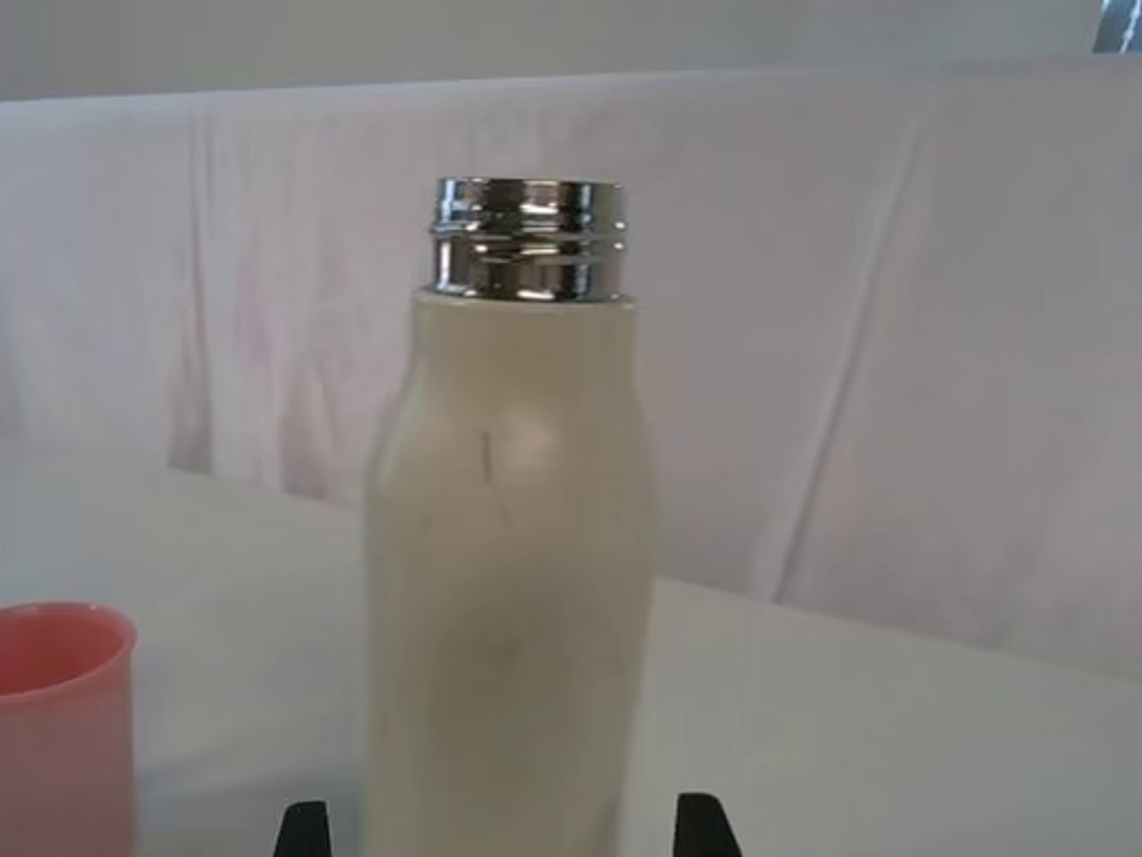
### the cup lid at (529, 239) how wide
2.1 cm.

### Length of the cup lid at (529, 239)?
3.7 cm.

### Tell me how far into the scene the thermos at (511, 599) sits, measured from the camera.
17.2 cm.

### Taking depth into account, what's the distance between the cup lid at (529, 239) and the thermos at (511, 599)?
6.9 cm.

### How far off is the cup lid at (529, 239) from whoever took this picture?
16.2 cm.

